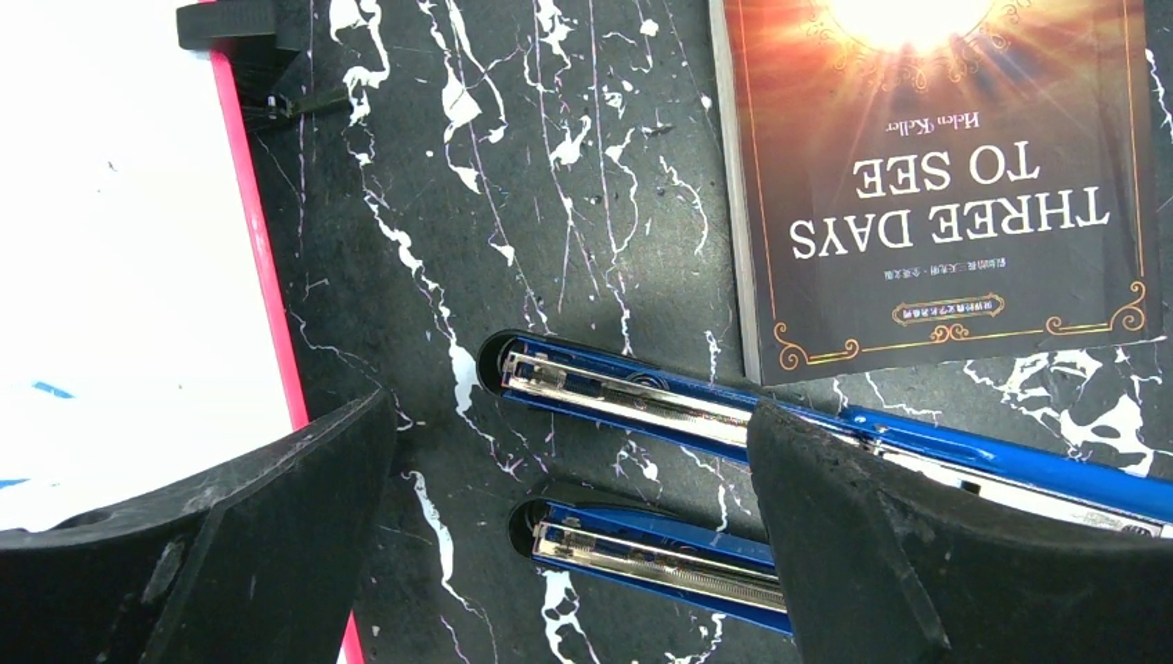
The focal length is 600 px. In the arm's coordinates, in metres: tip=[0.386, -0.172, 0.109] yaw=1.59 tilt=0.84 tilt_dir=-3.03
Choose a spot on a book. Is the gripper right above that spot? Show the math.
Book: at (934, 123)
Where the gripper would land: (587, 380)
Gap right in the image ≈ 0.122 m
Gap up in the image ≈ 0.093 m
Image right, in the arm's axes = (cos(yaw), sin(yaw)) = (cos(1.59), sin(1.59)) = (-0.019, 1.000)
Image up, in the arm's axes = (-sin(yaw), cos(yaw)) = (-1.000, -0.019)
Move = gap right × image right + gap up × image up = 0.122 × (-0.019, 1.000) + 0.093 × (-1.000, -0.019) = (-0.095, 0.120) m
New position = tip + move = (0.386, -0.172) + (-0.095, 0.120) = (0.291, -0.052) m
Length of the move = √((-0.095)² + 0.120²) = 0.153 m
Lined up (within 0.02 m)? 0.153 ≥ 0.02, so no
